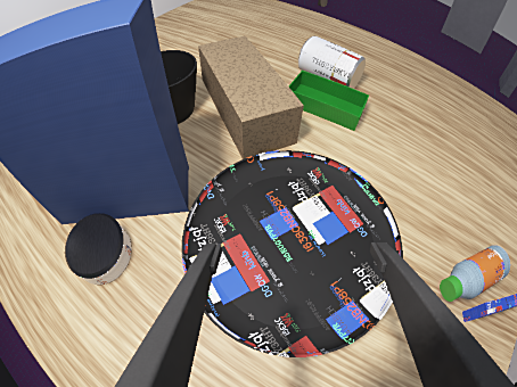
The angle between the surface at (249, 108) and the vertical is 90°.
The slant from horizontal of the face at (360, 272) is 0°.
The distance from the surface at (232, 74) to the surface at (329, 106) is 15.9 centimeters.
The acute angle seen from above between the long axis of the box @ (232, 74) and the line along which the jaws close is 64°.
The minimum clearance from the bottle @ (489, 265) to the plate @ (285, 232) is 5.6 centimeters.
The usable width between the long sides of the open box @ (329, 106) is 6.5 centimeters.
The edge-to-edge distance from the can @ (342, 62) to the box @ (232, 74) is 8.5 centimeters.
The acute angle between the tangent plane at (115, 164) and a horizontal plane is 90°.
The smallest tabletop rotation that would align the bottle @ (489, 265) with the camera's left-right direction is 15°.
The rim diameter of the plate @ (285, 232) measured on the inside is 26.2 centimeters.
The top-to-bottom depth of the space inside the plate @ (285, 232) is 1.6 centimeters.
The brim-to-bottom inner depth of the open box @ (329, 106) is 3.0 centimeters.
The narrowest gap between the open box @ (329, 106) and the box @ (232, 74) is 2.4 centimeters.
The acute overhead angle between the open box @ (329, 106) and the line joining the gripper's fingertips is 26°.
